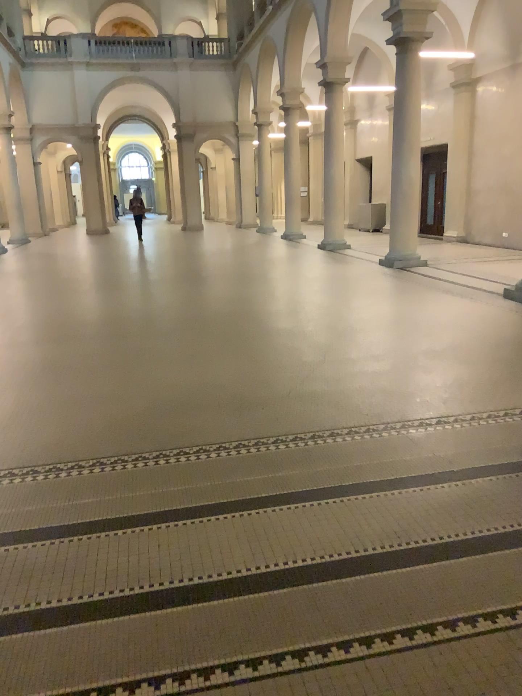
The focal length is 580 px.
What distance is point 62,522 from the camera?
9.24ft

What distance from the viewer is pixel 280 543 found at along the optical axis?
2.58 metres

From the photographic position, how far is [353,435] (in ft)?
12.2

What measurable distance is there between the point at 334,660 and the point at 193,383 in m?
3.00

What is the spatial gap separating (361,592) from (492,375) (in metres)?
2.92

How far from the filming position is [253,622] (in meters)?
2.12

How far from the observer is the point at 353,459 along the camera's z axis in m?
3.37

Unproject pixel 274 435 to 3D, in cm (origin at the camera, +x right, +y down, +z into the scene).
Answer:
(10, 62, 376)

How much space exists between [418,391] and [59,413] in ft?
8.78

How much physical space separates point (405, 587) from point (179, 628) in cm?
88

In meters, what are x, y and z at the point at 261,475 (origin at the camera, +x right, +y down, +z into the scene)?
(0.01, 0.75, 3.22)

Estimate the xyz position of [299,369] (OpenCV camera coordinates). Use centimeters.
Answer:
(34, 25, 497)

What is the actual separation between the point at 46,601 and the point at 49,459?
136 cm

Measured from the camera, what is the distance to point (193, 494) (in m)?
3.03

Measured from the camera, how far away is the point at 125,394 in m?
4.53

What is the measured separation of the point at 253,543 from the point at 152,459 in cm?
109

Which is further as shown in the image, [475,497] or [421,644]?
[475,497]

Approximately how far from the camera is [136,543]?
2617 mm

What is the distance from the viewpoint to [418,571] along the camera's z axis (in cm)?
237
